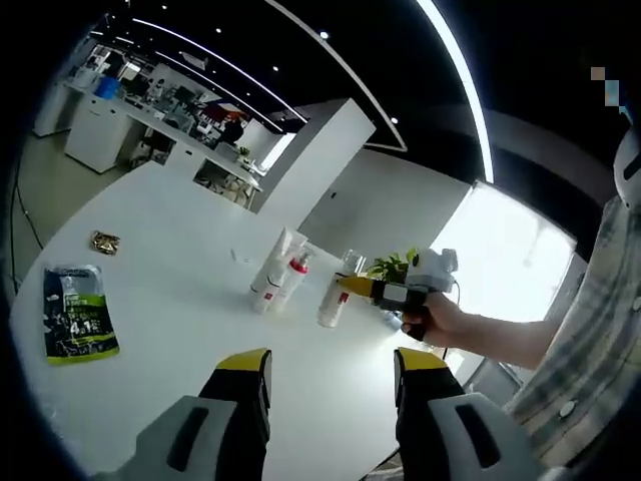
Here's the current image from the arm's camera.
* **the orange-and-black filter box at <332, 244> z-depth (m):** No orange-and-black filter box in view
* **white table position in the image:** <179, 332>
